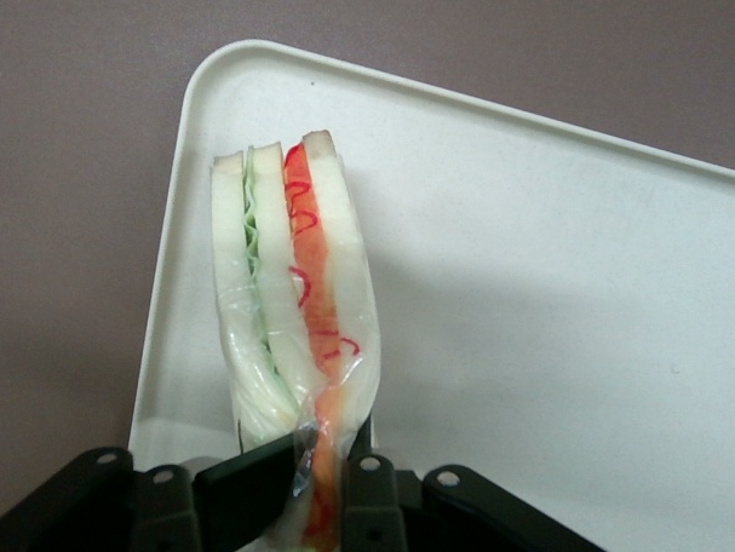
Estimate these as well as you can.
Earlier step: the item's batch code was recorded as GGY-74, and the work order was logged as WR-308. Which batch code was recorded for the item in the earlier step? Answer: GGY-74
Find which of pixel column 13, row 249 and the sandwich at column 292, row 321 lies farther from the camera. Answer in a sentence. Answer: As for pixel column 13, row 249 and the sandwich at column 292, row 321, the farther away is pixel column 13, row 249.
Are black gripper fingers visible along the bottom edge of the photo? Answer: Yes, they are visible.
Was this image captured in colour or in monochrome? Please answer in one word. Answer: Colour
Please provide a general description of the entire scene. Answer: A sandwich with green and orange-red layers, enclosed in clear wrapping, is positioned over a cream-white tray with a rounded corner. The tray rests on a plain brownish-grey surface. Black gripper fingers meet at the lower end of the sandwich.
